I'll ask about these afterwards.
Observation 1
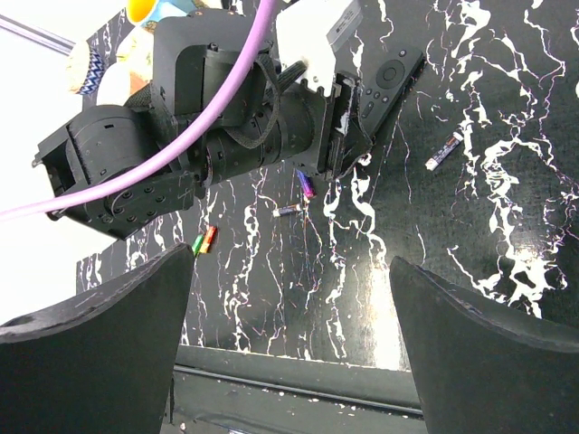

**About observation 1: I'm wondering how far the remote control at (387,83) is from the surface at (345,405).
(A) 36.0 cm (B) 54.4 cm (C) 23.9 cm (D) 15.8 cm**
(A)

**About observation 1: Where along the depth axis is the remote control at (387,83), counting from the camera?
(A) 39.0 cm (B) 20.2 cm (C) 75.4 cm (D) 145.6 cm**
(A)

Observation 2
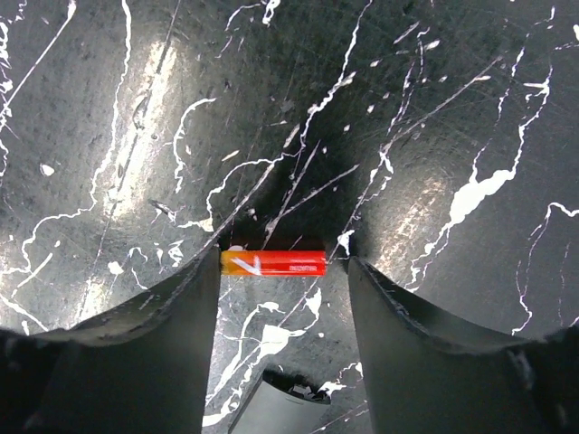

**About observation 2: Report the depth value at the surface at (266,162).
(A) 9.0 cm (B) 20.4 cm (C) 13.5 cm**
(C)

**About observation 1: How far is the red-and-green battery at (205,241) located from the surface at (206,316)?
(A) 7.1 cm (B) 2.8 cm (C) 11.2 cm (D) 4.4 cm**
(C)

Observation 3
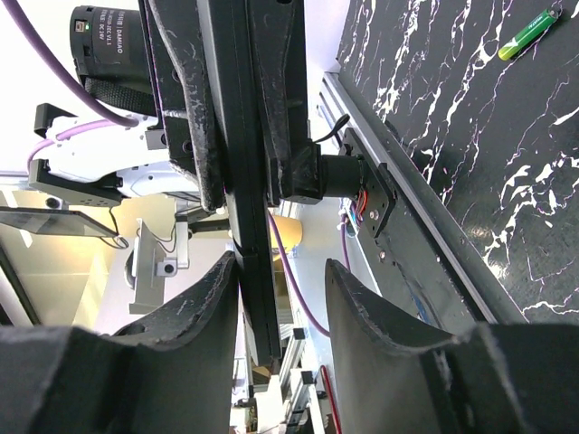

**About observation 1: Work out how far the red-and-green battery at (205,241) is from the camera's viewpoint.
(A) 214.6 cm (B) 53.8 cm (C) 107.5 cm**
(B)

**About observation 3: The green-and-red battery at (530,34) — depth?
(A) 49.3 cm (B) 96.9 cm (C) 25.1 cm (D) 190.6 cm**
(C)

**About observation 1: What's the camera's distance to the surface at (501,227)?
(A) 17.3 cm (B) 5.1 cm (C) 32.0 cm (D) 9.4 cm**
(C)

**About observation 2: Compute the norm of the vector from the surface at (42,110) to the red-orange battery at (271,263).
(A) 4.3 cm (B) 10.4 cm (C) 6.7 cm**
(B)

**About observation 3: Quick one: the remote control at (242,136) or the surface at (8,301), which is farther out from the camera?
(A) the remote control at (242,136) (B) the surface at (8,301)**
(B)

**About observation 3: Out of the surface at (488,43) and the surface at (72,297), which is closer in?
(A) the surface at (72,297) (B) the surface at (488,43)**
(B)

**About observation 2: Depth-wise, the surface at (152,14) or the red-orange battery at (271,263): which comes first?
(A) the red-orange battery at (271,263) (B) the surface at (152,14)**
(B)

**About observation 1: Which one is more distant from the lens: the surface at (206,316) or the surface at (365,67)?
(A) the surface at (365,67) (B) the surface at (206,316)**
(B)

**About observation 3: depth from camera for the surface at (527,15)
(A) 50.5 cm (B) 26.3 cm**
(B)

